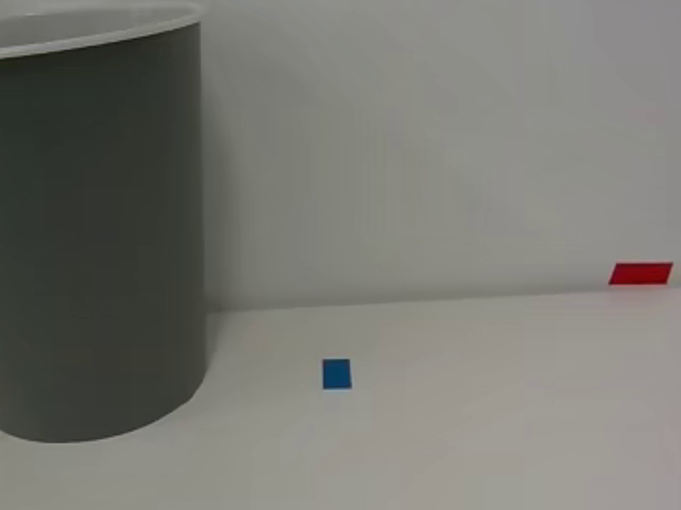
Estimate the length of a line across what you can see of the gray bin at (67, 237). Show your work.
Actual size ≈ 28.3 cm
Edge pixels: (8, 18), (27, 439)
Size in the image = sqrt((27 - 8)^2 + (439 - 18)^2) = 421 px
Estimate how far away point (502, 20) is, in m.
0.49
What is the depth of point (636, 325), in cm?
53.4
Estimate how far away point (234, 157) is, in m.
0.55
